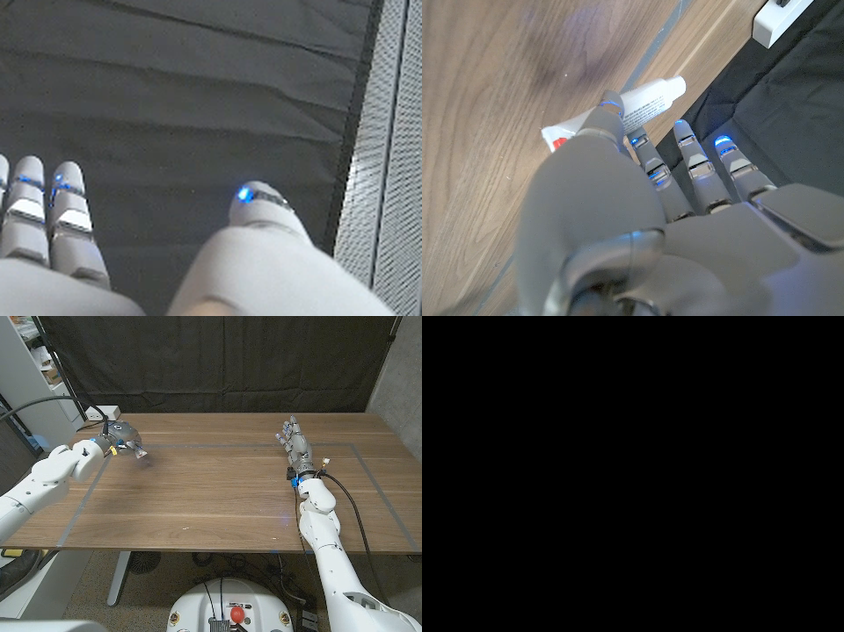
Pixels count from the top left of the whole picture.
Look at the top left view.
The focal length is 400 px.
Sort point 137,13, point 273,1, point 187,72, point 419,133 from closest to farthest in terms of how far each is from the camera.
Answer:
point 137,13 → point 187,72 → point 273,1 → point 419,133

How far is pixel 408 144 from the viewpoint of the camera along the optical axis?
1.665 meters

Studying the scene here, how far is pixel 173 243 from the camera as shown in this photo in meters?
0.747

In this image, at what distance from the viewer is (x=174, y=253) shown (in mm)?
752

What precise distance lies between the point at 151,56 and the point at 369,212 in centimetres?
131.7

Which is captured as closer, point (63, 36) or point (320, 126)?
point (63, 36)

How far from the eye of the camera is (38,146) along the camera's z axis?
1.913 ft

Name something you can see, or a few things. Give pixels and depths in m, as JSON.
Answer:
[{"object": "black curtain", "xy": [164, 27], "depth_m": 0.693}]

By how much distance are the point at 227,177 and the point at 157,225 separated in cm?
16.5

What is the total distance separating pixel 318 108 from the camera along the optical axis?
2.923 feet

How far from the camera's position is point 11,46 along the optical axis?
547 mm

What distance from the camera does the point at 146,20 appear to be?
2.212ft

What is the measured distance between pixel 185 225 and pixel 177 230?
0.020m

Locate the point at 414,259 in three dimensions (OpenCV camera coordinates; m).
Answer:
(0.654, 0.322, 1.597)

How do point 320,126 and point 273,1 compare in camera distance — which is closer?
point 273,1

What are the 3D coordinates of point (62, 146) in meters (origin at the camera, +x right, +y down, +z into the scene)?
(-0.240, -0.018, 0.606)

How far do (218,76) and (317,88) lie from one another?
0.225 m

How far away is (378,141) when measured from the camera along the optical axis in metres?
1.757
